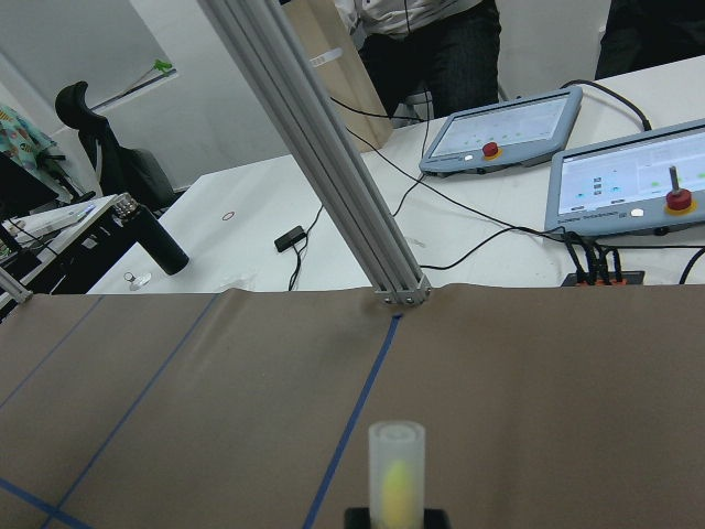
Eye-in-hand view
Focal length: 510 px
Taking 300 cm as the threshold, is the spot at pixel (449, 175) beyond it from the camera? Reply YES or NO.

NO

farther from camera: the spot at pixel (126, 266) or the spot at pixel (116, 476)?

The more distant is the spot at pixel (126, 266).

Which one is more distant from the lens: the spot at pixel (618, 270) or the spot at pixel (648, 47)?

That's the spot at pixel (648, 47).

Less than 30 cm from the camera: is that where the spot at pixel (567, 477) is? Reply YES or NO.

NO

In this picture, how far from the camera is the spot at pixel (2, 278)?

Around 131.9 cm.

